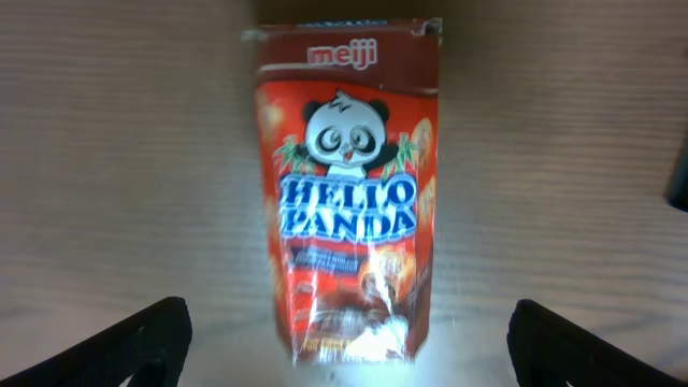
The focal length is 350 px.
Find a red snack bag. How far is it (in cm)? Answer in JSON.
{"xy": [347, 71], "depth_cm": 12.3}
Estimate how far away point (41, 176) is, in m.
0.180
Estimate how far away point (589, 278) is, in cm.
19.8
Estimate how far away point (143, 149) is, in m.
0.176
